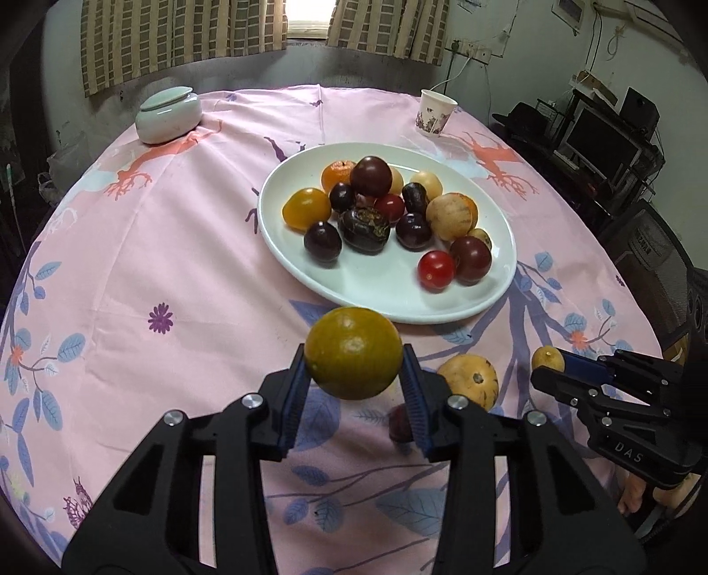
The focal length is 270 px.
please estimate depth for pixel x=258, y=313
I need it in m. Reply in plain English. The depth is 0.195 m.
How far away from the viewer does pixel x=336, y=67 sit, in m? Reply in plain English. Maybe 0.875 m.
quick check: pixel x=494, y=387 or pixel x=171, y=185 closer to cam? Reply in plain English. I'd say pixel x=494, y=387.
the depth at pixel x=336, y=182, in m? Reply in plain English. Depth: 0.260 m.
I want the one farther from the camera, pixel x=416, y=91 or pixel x=442, y=418. Reply in plain English. pixel x=416, y=91
what's the real distance pixel x=171, y=185 to pixel x=416, y=91
I need it in m. Reply in plain English. About 1.157 m apart.
